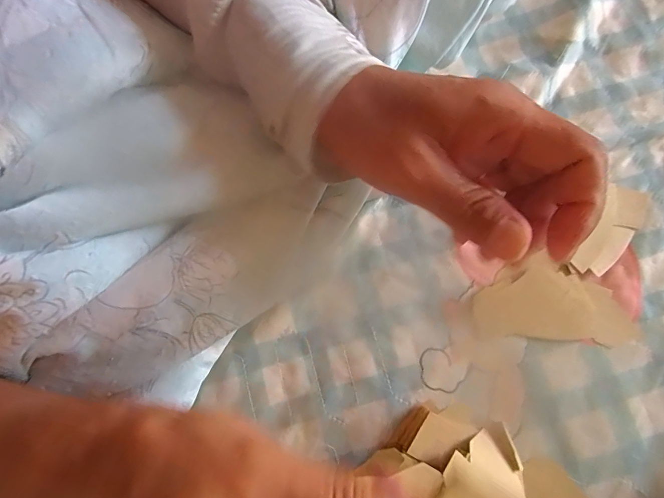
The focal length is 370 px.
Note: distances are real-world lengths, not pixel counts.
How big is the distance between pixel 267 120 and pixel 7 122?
0.403ft

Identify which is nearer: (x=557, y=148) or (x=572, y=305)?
(x=557, y=148)

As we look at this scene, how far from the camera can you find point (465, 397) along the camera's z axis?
22.0cm

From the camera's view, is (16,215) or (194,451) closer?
(194,451)

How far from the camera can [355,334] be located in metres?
0.231

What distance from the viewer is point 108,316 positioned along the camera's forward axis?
19.3cm

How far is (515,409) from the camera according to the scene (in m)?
0.219

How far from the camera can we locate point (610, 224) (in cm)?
23.8

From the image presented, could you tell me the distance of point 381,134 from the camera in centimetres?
15.4

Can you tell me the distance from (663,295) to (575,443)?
10.6cm

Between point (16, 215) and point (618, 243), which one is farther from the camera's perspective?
point (618, 243)

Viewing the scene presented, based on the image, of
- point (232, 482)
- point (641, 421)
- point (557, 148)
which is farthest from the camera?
point (641, 421)

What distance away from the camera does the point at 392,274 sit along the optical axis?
240 mm

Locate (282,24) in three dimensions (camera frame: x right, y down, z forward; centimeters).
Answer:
(-2.4, -10.7, 17.9)

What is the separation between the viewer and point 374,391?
219mm

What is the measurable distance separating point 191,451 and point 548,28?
327 millimetres

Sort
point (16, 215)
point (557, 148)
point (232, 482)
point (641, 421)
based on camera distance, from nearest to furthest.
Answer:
1. point (232, 482)
2. point (557, 148)
3. point (16, 215)
4. point (641, 421)

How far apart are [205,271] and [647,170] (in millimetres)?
285

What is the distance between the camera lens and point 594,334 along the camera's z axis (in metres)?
0.226

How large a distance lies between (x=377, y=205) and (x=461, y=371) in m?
0.114

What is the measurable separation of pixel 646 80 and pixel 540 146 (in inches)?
7.53

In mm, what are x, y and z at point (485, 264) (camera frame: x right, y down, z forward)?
(97, 10, 237)

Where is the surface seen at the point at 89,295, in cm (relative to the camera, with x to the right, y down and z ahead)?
(-11.8, 2.3, 18.4)
